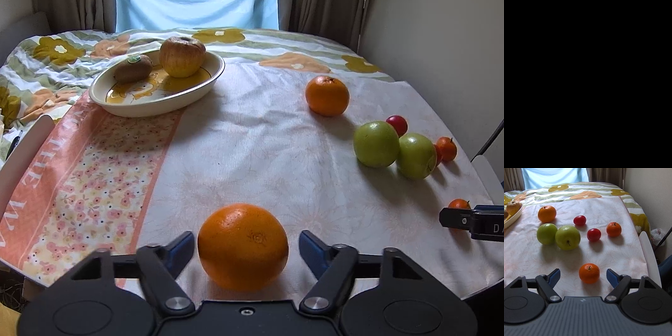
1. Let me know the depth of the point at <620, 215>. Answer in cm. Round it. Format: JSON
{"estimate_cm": 29}
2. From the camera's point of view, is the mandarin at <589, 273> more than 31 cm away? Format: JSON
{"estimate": false}
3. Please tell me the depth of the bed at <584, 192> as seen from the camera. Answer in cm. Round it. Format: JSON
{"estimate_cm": 82}
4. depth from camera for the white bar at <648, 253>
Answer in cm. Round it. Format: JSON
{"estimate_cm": 18}
